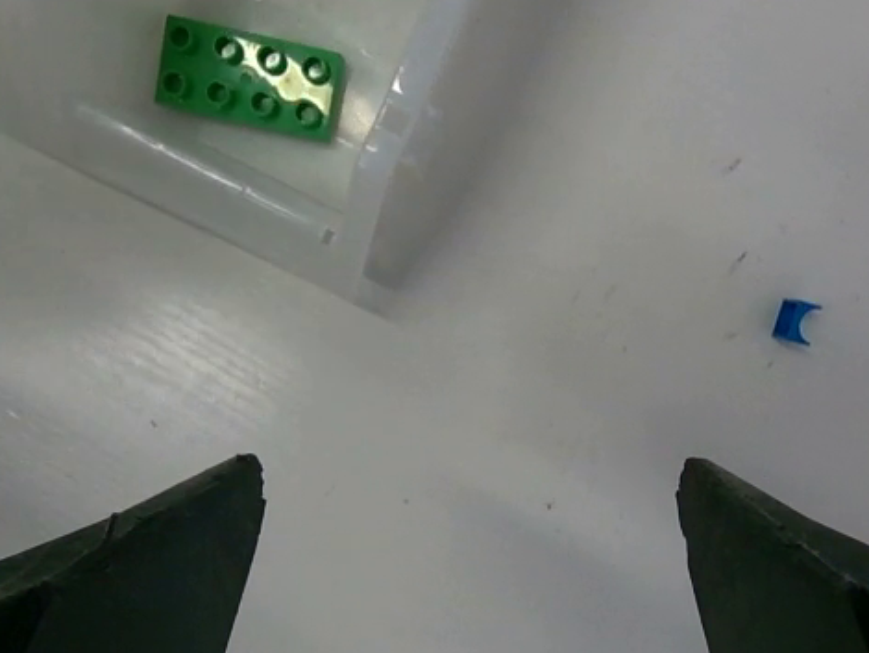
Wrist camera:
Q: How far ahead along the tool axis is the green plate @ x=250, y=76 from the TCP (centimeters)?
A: About 17.0 centimeters along the axis.
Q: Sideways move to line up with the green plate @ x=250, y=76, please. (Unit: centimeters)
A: From here, 8.4 centimeters to the left.
